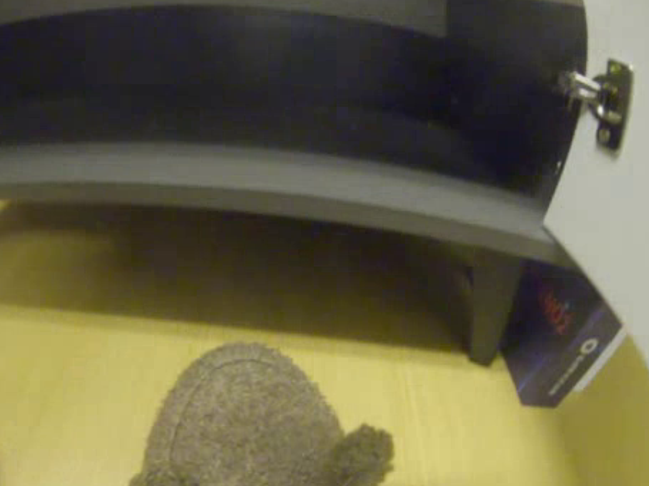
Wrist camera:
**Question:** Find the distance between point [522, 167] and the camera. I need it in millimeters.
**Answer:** about 347 millimeters

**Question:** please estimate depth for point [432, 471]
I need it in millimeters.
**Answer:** about 245 millimeters

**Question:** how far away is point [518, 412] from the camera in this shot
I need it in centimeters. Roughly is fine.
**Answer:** about 31 centimeters

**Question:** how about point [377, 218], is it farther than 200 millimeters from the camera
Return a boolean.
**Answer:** true

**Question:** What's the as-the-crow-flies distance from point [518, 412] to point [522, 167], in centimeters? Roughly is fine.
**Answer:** about 20 centimeters

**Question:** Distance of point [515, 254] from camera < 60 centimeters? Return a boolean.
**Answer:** true

